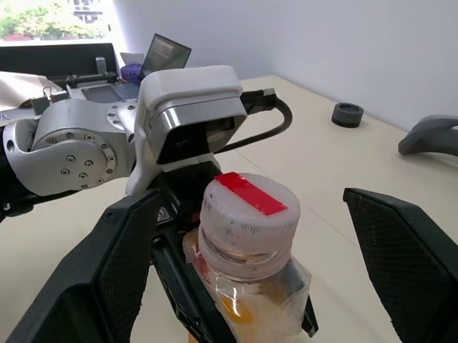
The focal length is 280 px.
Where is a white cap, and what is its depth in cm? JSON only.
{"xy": [234, 225], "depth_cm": 10.1}
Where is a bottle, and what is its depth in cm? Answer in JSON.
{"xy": [237, 250], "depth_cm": 10.4}
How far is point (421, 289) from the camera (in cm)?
6.5
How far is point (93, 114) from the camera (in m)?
0.217
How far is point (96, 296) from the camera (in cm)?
5.7
